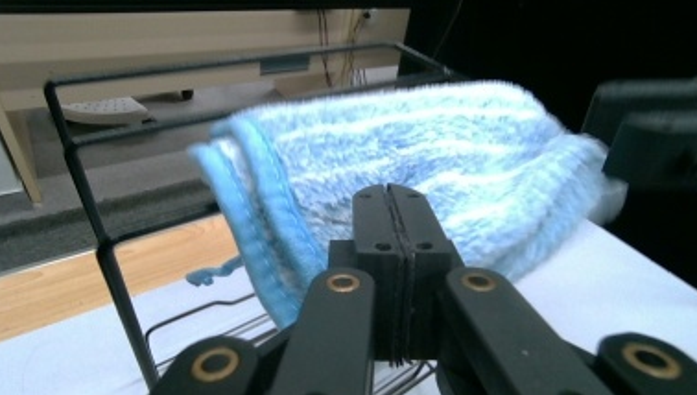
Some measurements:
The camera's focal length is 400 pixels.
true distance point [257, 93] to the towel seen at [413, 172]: 2.121 m
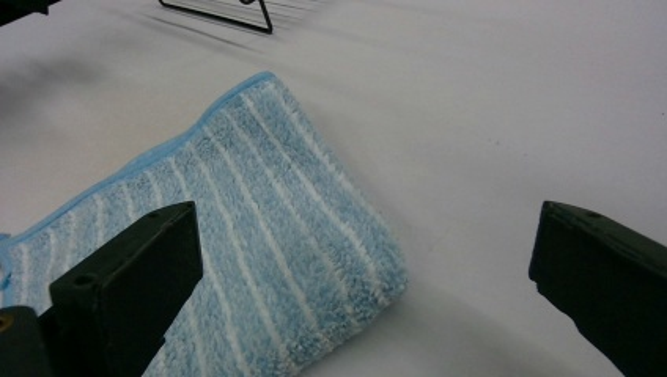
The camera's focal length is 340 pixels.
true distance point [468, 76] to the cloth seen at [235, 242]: 0.178 m
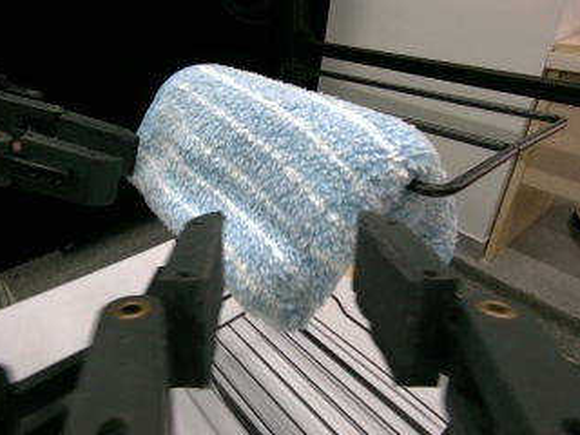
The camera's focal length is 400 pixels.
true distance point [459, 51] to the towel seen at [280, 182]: 1.319 m
